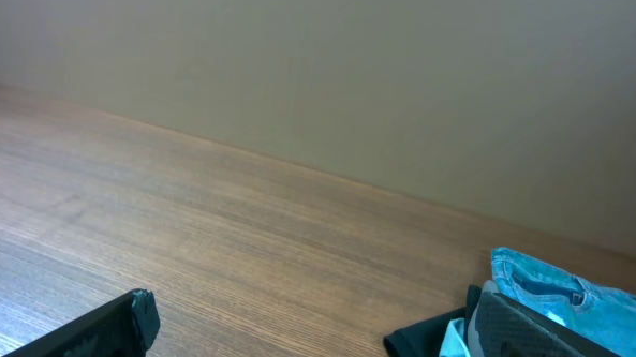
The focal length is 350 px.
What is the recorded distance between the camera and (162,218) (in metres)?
0.434

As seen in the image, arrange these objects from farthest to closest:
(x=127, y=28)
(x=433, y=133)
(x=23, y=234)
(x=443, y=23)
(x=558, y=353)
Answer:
(x=127, y=28), (x=433, y=133), (x=443, y=23), (x=23, y=234), (x=558, y=353)

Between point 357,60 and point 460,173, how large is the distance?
251 mm

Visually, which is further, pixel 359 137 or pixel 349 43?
pixel 359 137

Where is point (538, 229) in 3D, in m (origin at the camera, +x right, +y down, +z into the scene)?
(0.371, 0.087, 0.579)

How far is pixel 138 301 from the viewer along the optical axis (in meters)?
0.087

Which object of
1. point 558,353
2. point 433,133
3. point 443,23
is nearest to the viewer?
point 558,353

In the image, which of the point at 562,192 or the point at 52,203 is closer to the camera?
the point at 52,203

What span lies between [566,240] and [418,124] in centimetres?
31.2

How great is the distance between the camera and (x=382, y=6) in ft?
1.697

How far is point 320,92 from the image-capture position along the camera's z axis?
59.2 centimetres

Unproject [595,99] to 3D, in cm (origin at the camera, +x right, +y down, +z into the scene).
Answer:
(39.2, -11.2, 48.7)

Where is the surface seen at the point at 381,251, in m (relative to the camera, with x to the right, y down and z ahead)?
(0.082, 0.095, 0.453)

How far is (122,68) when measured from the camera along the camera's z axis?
68.2 cm

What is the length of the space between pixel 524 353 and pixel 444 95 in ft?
1.694

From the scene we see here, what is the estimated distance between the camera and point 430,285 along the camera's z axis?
1.337 feet

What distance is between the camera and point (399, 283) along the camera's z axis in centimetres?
40.1

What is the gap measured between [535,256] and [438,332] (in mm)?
275

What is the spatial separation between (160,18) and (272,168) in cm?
33.8

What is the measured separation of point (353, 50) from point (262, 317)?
0.418 metres

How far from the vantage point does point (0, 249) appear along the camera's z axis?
1.111ft

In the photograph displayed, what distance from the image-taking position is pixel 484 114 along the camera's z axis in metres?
0.534

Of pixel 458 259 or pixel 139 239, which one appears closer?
pixel 139 239
